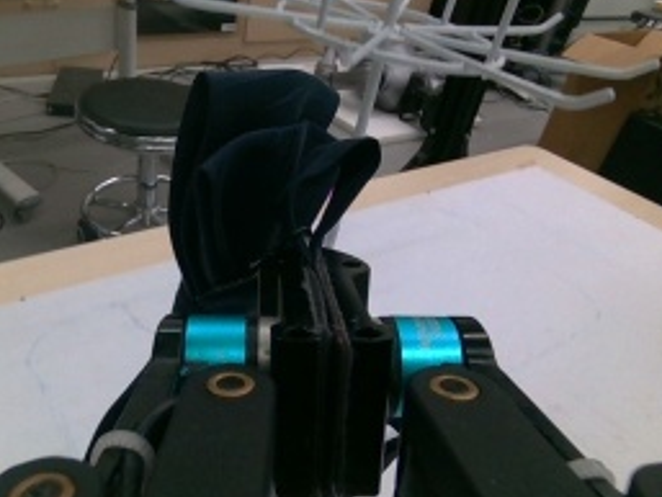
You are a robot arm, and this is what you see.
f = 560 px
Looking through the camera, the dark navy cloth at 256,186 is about 4.7 in away.
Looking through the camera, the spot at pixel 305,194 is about 5.1 in away.
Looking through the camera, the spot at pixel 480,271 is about 19.5 in away.
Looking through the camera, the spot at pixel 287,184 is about 4.9 in away.
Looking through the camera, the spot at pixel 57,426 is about 11.0 in away.
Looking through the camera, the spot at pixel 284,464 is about 3.3 in away.
